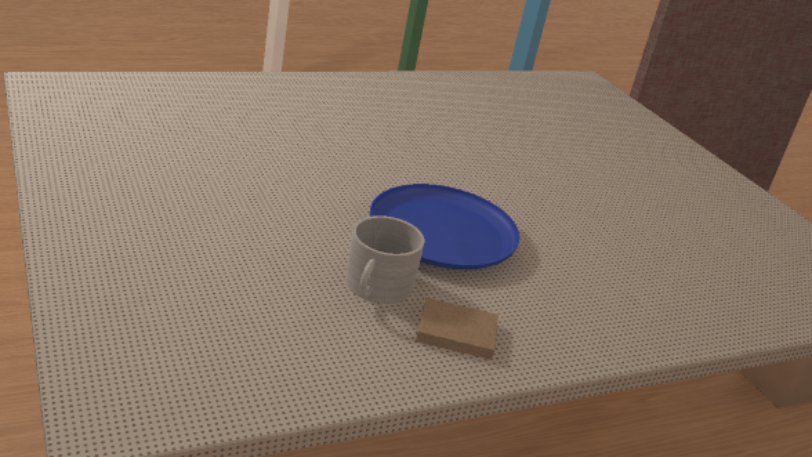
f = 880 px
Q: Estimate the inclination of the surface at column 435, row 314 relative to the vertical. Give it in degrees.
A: 90
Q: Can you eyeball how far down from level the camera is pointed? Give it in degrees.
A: 31
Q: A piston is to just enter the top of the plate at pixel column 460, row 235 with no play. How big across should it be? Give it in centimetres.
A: 22
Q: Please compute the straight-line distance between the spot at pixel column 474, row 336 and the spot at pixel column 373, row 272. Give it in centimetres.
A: 15
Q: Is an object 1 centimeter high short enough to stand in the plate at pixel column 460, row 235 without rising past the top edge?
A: Yes
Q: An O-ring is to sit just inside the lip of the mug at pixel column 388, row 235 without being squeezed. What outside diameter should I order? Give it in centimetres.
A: 9
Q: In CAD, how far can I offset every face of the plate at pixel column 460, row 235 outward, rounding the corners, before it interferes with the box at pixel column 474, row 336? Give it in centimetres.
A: 8
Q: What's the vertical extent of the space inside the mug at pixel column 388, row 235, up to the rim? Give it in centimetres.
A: 7
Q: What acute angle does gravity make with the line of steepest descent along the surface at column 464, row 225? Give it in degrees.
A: 90
